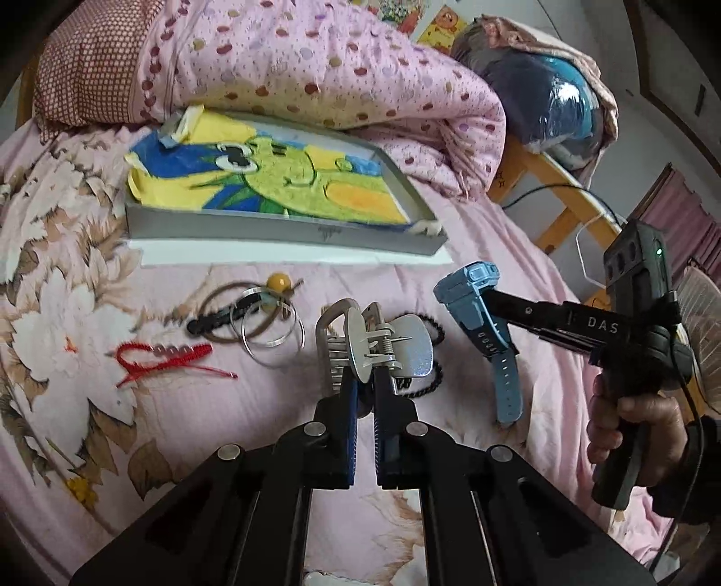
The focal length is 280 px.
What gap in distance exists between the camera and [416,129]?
0.48 meters

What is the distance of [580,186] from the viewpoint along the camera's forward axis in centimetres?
44.4

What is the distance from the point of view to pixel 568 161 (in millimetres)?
652

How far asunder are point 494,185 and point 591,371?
50.6 centimetres

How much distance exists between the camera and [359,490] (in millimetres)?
141

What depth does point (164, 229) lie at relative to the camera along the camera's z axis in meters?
0.18

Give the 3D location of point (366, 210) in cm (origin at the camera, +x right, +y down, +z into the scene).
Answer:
(0.6, -12.1, 34.5)

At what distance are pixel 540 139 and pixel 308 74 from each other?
509 mm

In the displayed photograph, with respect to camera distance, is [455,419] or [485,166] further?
[485,166]

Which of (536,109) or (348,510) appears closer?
(348,510)

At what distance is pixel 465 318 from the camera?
0.18 meters

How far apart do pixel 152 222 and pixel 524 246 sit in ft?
1.98

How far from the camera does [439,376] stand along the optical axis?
0.23 metres

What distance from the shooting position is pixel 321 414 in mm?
88

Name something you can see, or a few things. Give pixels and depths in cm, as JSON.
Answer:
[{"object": "grey tray", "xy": [280, 228], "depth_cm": 22.6}, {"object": "bedsheet", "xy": [180, 415], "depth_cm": 12.0}, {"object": "watch", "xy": [473, 298], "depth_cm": 16.8}, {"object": "pink quilt", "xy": [316, 68], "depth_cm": 27.0}]

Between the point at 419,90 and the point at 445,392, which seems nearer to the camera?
the point at 445,392

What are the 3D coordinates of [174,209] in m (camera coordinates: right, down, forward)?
(-0.142, -0.071, 0.166)

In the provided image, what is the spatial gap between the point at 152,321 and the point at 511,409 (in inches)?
9.89
